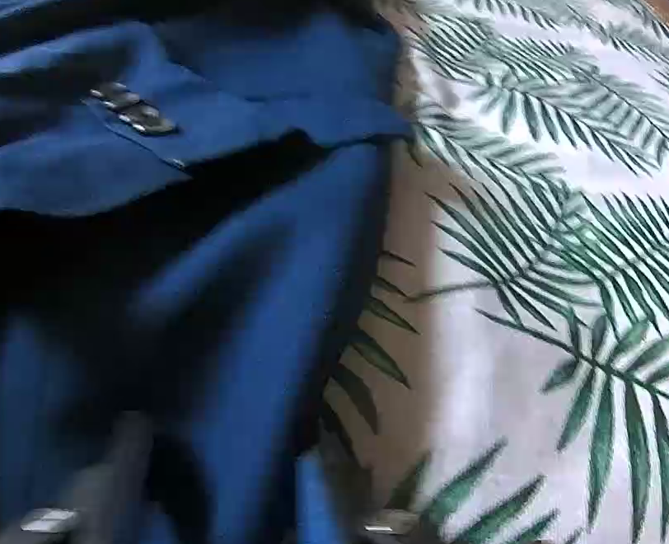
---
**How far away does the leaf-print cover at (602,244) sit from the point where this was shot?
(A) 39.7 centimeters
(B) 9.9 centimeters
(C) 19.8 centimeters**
C

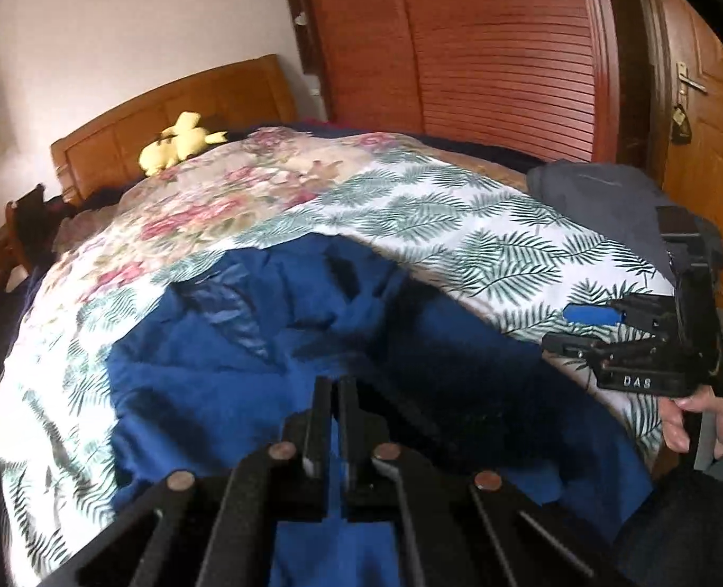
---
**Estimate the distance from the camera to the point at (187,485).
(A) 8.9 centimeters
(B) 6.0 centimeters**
B

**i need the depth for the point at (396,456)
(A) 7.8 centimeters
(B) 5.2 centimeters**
A

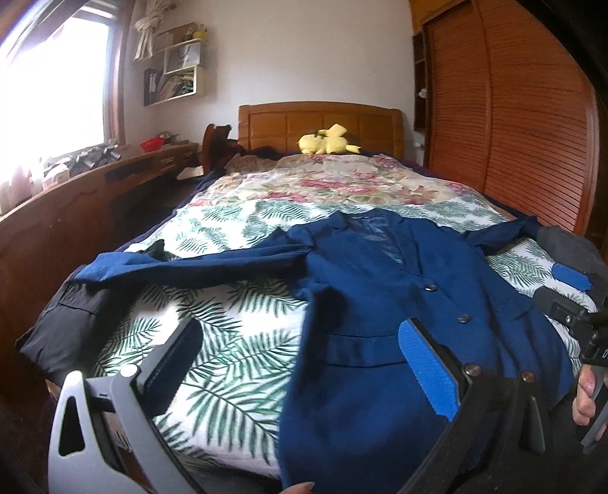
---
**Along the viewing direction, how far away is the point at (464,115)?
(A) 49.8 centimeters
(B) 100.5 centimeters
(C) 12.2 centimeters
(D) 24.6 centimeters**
B

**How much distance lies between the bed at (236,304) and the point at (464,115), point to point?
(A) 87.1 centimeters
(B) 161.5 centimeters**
B

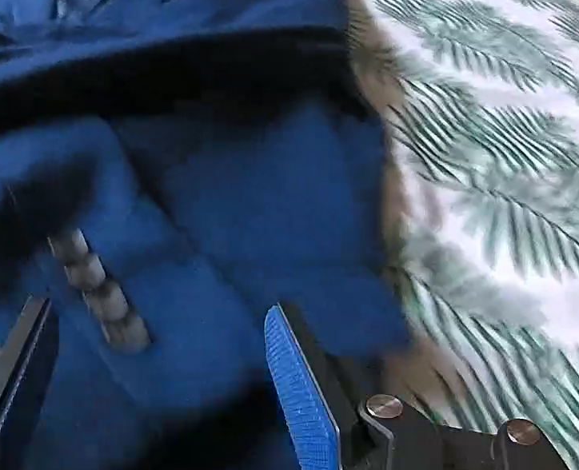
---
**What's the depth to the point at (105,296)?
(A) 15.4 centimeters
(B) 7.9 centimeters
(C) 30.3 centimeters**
A

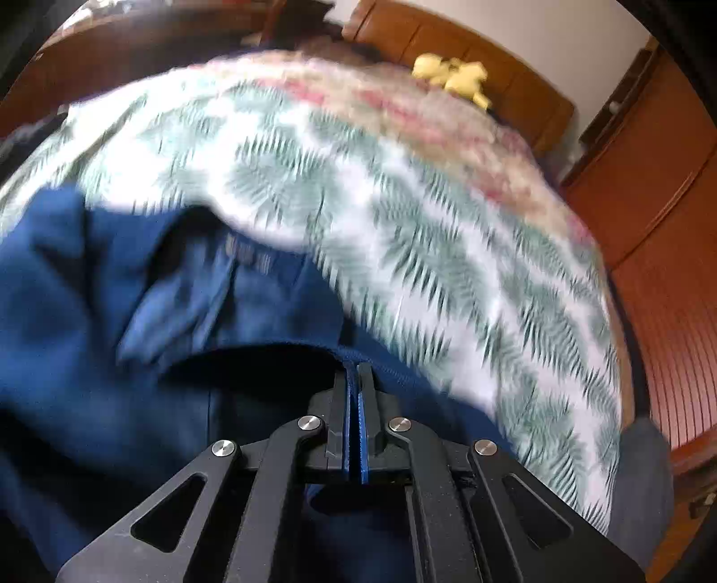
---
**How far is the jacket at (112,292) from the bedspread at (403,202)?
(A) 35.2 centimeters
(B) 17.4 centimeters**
A

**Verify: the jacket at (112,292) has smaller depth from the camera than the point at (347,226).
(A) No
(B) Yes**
B

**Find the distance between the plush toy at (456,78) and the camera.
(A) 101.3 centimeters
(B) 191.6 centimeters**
A

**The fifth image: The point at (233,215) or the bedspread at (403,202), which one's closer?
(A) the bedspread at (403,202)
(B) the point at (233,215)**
B

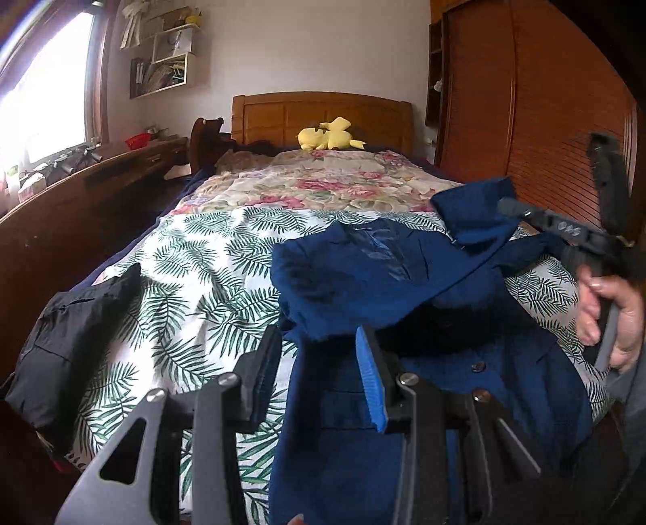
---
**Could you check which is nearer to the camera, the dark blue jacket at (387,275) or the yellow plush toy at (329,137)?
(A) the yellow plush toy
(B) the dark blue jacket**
B

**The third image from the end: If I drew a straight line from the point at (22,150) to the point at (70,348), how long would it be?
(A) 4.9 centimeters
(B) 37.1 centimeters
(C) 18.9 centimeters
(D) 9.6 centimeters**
D

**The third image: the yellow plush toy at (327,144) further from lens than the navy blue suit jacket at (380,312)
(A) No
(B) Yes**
B

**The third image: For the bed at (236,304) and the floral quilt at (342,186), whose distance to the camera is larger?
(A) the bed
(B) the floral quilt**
B

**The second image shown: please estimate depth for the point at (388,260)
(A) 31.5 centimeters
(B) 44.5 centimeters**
B

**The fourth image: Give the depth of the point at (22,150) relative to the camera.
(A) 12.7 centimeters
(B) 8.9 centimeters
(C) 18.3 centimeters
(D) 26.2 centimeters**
C

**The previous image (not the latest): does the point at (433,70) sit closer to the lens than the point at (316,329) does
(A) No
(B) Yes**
A

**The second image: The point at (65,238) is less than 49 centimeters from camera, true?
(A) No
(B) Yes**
A

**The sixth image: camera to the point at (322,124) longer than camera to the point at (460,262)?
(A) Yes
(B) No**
A

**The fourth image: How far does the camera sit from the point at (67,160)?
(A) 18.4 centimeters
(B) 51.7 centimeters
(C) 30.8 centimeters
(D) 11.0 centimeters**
A

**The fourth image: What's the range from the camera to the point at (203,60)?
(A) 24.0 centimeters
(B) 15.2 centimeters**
A

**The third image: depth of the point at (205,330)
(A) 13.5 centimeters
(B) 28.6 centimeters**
B

